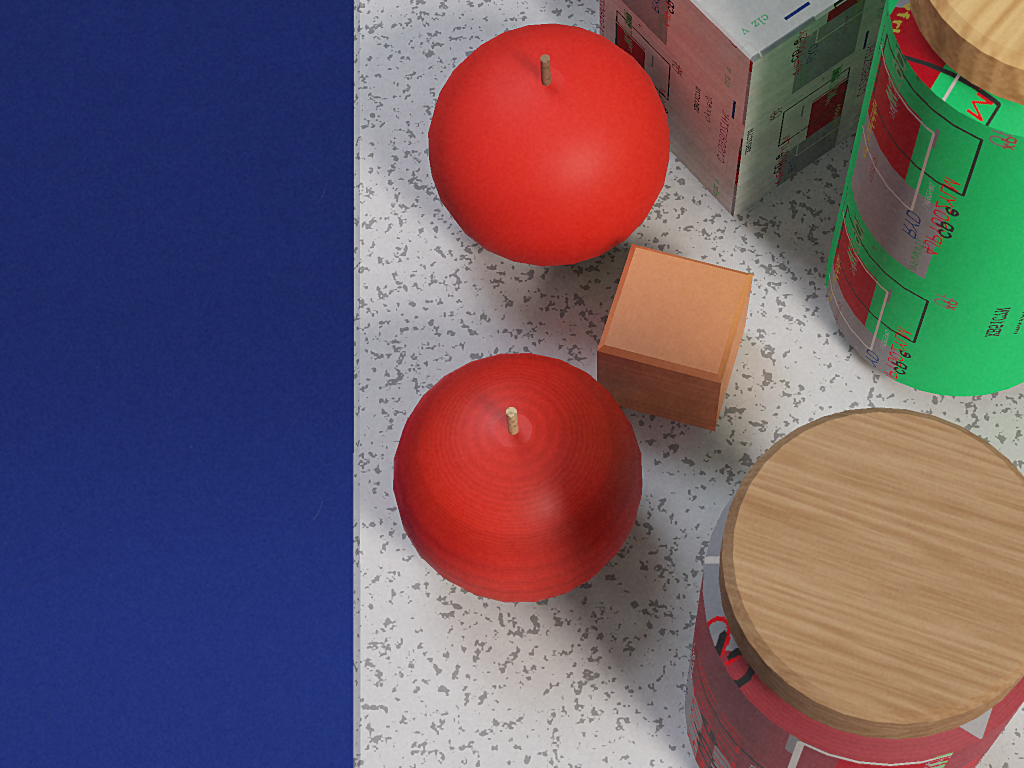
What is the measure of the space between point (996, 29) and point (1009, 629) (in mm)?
119

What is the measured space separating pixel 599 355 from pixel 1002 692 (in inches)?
6.24

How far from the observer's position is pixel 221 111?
1.431m

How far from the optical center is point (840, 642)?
1.166ft

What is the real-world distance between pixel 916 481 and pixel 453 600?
0.153m

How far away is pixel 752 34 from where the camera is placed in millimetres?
464

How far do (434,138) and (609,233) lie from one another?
0.053 metres

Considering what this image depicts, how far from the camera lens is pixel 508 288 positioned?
0.522m

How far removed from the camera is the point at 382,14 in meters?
0.564

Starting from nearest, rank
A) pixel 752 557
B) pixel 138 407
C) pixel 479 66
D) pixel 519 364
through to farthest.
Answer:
pixel 752 557, pixel 519 364, pixel 479 66, pixel 138 407

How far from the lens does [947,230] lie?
426 millimetres

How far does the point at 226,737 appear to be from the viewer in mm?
1219

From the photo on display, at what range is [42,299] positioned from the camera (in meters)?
1.366

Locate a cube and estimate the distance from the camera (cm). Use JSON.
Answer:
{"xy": [673, 336], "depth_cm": 47.7}

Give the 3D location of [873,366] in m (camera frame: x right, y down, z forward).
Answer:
(0.096, -0.005, 0.500)

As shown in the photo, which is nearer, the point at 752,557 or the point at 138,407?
the point at 752,557

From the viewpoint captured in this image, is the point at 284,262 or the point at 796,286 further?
the point at 284,262

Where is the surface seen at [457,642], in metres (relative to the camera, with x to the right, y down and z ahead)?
(-0.014, 0.066, 0.478)
